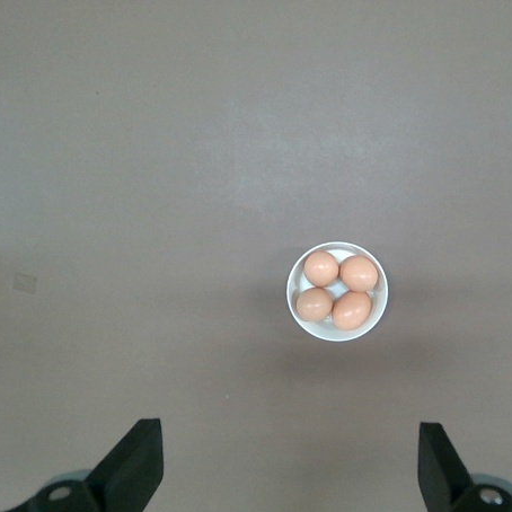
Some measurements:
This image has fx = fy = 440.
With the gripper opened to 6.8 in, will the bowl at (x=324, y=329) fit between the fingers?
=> yes
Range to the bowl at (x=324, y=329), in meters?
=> Approximately 0.537 m.
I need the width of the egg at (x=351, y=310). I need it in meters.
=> Around 0.043 m across.
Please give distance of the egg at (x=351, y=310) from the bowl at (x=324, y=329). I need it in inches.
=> Somewhere around 1.7 in.
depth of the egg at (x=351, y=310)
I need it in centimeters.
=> Around 52.2 cm.
